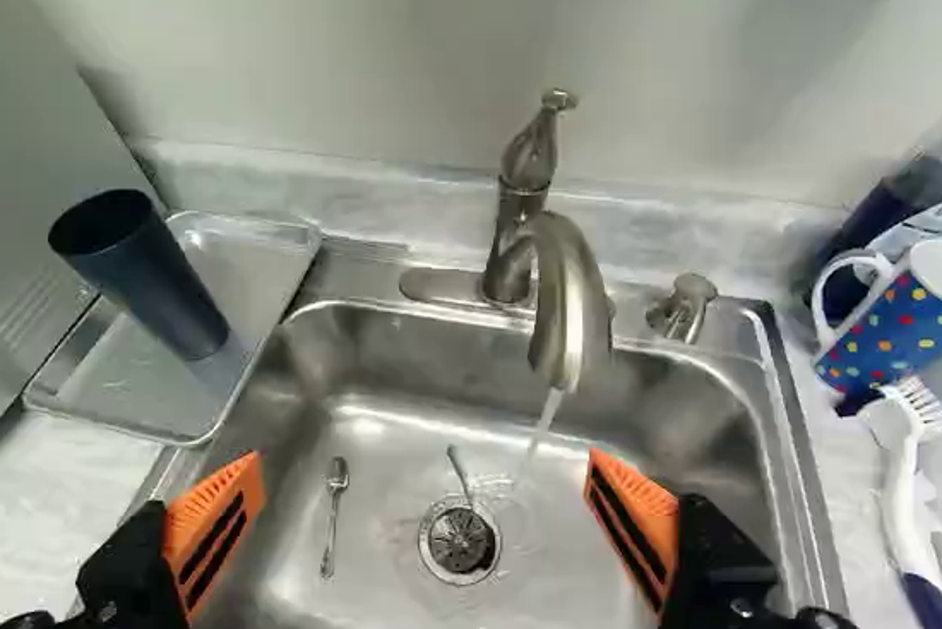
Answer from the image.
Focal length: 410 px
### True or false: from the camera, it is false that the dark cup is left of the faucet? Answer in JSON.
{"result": "false"}

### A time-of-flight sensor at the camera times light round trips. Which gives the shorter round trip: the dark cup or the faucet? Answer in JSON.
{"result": "the faucet"}

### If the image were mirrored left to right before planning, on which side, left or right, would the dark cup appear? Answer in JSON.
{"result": "right"}

